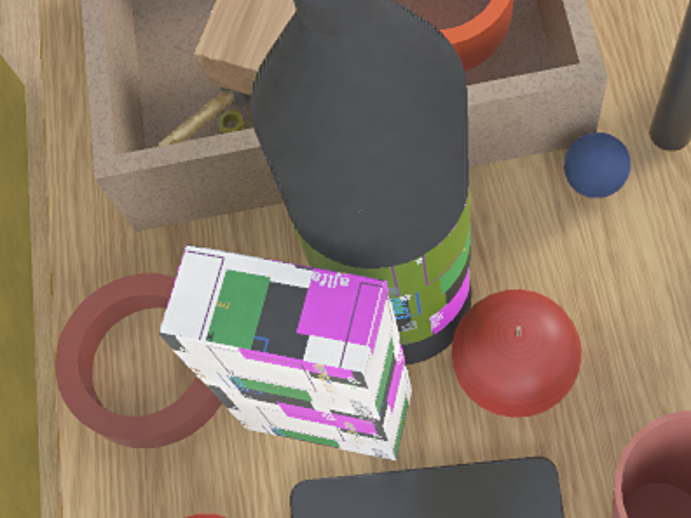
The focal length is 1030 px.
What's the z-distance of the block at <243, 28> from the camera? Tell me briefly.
Somewhere near 62.3 centimeters.
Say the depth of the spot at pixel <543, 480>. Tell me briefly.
Estimated at 56.9 centimeters.
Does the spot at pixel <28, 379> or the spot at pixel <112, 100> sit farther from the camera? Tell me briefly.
Looks like the spot at pixel <28, 379>.
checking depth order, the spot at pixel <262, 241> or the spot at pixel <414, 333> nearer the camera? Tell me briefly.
That's the spot at pixel <414, 333>.
